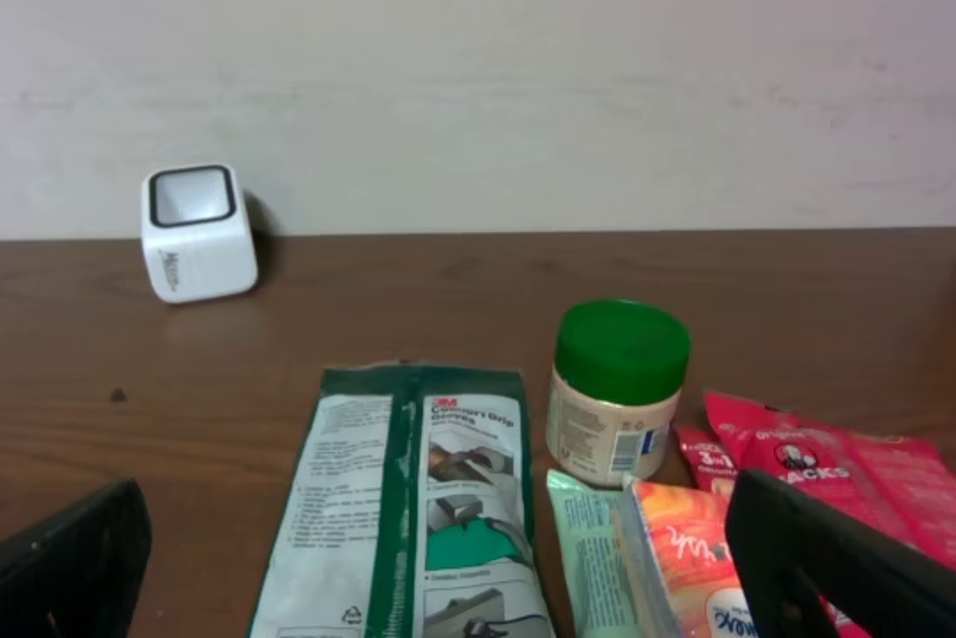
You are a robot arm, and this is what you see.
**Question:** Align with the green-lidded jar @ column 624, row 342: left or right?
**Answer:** right

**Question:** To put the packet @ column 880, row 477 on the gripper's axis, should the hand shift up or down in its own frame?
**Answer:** down

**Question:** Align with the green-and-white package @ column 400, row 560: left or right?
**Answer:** left

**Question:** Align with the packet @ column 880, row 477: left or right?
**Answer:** right

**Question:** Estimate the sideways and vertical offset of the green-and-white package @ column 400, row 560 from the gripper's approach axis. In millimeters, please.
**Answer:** left by 13 mm, down by 138 mm

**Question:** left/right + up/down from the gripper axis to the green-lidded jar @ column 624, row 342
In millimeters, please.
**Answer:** right by 97 mm, down by 60 mm

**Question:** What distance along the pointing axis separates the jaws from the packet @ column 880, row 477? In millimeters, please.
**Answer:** approximately 144 mm

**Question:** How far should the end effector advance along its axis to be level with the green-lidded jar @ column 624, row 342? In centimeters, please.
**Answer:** approximately 18.6 cm

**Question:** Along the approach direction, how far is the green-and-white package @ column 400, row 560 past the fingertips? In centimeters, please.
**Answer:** approximately 11.9 cm

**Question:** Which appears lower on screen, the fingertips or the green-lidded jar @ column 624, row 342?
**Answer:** the fingertips

